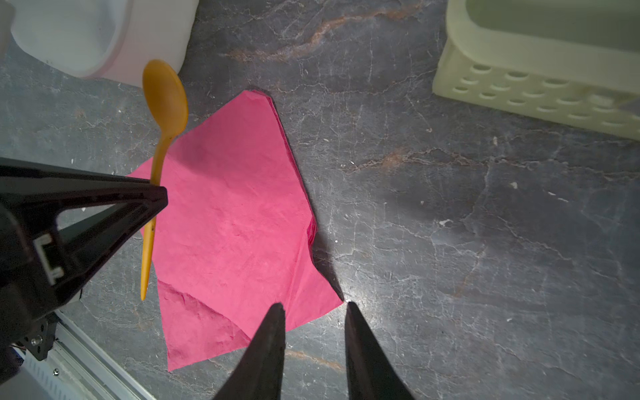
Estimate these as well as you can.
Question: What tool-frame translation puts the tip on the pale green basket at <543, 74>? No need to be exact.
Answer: 3 inches to the right / 3 inches up / 1 inch forward

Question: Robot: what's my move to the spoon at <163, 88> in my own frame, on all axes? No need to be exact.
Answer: 4 inches to the left / 3 inches up / 4 inches forward

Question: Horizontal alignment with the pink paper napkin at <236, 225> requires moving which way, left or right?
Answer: left

